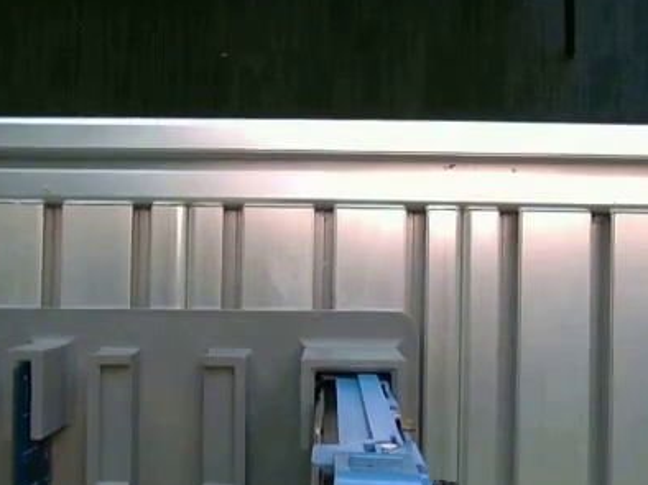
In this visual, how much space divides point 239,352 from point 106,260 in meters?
0.07

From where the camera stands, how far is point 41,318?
0.901ft

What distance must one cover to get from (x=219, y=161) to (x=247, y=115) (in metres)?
0.84

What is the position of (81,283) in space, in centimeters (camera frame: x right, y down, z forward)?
(-10.5, 1.8, 28.1)

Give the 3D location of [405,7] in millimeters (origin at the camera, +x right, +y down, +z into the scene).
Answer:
(138, -398, 1105)

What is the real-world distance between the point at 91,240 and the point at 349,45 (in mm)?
896

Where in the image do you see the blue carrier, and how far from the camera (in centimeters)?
[369,466], 13.8 centimeters

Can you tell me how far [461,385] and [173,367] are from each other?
4.81 inches

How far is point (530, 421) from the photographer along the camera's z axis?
0.28 meters

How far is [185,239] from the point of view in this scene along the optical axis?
282mm

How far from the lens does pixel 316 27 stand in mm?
1104

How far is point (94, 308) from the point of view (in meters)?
0.28

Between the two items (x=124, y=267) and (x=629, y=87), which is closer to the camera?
(x=124, y=267)

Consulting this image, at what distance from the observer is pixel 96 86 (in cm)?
110.3

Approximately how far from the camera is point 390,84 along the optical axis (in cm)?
109.7

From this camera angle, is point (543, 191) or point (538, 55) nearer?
point (543, 191)

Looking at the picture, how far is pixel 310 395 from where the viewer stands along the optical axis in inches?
9.78
